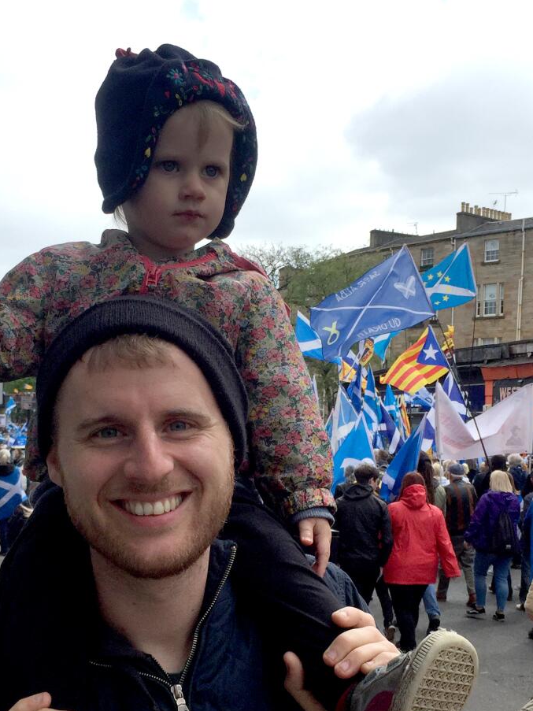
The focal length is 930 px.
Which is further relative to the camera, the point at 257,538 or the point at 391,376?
the point at 391,376

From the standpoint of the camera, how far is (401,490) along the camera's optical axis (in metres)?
10.1

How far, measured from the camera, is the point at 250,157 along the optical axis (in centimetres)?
239

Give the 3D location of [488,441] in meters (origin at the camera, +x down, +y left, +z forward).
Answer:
(1.41, -3.61, 15.18)

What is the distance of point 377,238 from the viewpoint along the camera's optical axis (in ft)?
192

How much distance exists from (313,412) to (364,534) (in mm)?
7512

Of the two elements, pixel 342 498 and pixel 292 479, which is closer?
pixel 292 479

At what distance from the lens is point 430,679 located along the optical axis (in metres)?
1.29

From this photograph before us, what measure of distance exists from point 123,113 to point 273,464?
35.5 inches

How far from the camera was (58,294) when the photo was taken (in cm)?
209

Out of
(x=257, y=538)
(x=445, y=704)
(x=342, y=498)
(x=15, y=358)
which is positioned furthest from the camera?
(x=342, y=498)

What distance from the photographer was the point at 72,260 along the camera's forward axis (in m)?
2.16

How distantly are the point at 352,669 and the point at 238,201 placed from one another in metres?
1.36

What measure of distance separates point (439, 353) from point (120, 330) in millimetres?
14349

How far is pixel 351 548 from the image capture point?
368 inches

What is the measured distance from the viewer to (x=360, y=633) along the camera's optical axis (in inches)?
57.3

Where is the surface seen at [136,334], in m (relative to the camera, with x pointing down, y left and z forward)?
(-0.03, 0.21, 1.51)

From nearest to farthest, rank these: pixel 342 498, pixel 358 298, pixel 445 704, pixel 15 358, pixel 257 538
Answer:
pixel 445 704, pixel 257 538, pixel 15 358, pixel 342 498, pixel 358 298

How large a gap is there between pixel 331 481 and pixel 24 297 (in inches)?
31.1

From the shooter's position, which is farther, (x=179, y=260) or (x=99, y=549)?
(x=179, y=260)

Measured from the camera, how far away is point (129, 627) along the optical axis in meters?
1.51

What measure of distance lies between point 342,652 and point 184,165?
1.26 m

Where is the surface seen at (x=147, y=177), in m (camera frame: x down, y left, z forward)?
(-0.41, 0.28, 2.23)
